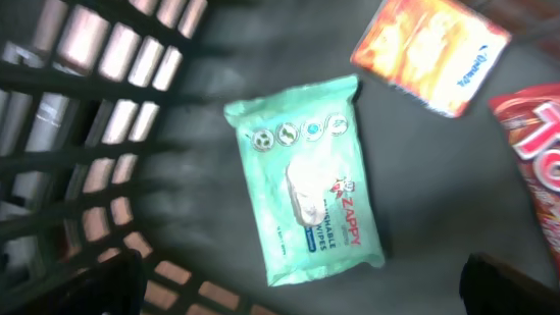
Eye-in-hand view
Looking at the picture, would you say the orange foil snack packet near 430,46 is left or right of the bag near 294,125?
=> right
Is the 2.1 in finger gap too small to fit the orange foil snack packet? Write 1 for yes and 0 for no.
=> 1
Does the bag near 294,125 come in narrower than 5 in? Write 1 for yes and 0 for no.
=> 1
To reach the bag near 294,125 in this image, which way should the orange foil snack packet go vertically?
=> down
